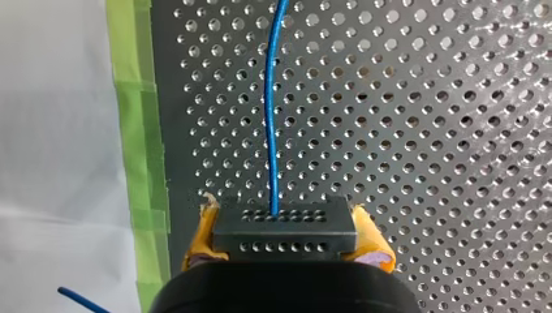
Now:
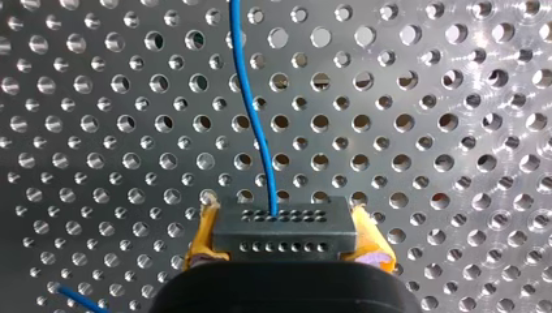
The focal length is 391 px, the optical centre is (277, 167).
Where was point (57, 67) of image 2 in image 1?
[230, 111]
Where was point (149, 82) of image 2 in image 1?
[283, 121]
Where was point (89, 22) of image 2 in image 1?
[251, 87]
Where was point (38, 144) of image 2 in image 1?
[215, 154]
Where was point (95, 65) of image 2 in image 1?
[253, 111]
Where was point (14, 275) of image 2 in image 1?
[192, 230]
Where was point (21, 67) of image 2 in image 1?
[209, 111]
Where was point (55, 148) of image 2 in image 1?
[225, 156]
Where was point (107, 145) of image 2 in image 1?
[256, 155]
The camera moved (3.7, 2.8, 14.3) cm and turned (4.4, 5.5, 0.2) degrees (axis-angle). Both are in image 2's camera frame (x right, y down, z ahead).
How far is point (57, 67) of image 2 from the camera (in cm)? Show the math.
Same point in image 1: (230, 111)
Lens distortion: small
Without the rotation = (230, 111) rotated by (-4.4, -5.5, -0.2) degrees = (192, 141)
Shift in x = 192 - 57 = 135 px
Pixels from centre = 192 - 277 = -85 px
Depth = (focal length * move right - pixels from centre * move ahead) / shift = (391 * 3.7 - (-85) * 14.3) / 135 = (1446.7 - (-1215.5)) / 135 = 2662.2 / 135 = 19.7 cm
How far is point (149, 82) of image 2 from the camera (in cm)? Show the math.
Same point in image 1: (283, 121)
Lens distortion: small
Without the rotation = (283, 121) rotated by (-4.4, -5.5, -0.2) degrees = (245, 151)
Shift in x = 245 - 149 = 96 px
Pixels from centre = 245 - 277 = -32 px
Depth = (focal length * move right - pixels from centre * move ahead) / shift = (391 * 3.7 - (-32) * 14.3) / 96 = (1446.7 - (-457.6)) / 96 = 1904.3 / 96 = 19.8 cm
